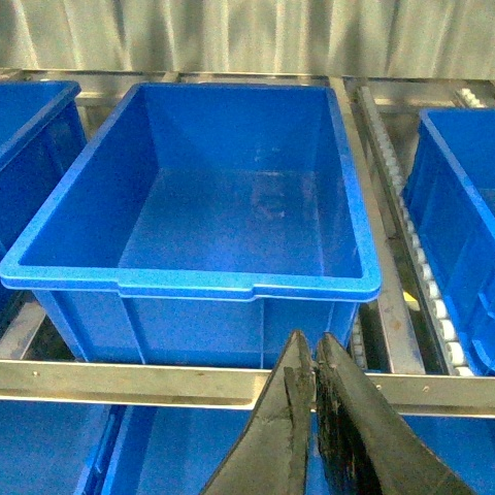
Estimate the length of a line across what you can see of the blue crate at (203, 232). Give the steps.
Physical span ~ 35.2 cm
Edges: (33, 219), (368, 229)
Span in pixels = sqrt((368 - 33)**2 + (229 - 219)**2) = 335 px
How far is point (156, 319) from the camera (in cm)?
41.8
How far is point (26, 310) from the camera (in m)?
0.514
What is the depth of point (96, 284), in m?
0.368
